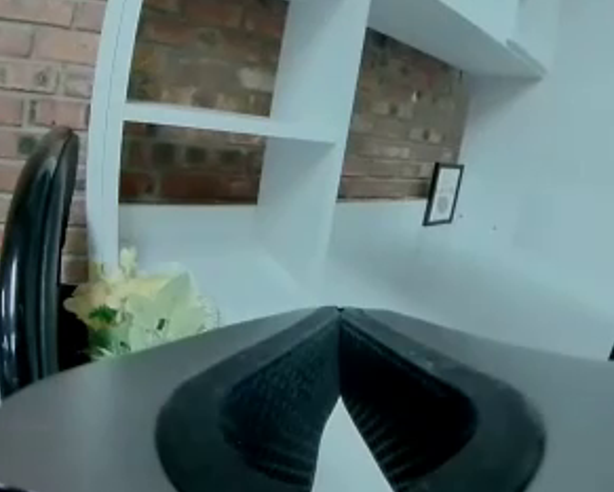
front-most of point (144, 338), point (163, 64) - Point (144, 338)
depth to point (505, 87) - 29.4 in
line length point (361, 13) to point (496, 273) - 24.4 in
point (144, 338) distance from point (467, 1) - 33.1 in
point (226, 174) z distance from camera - 24.9 in
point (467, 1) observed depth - 20.7 in
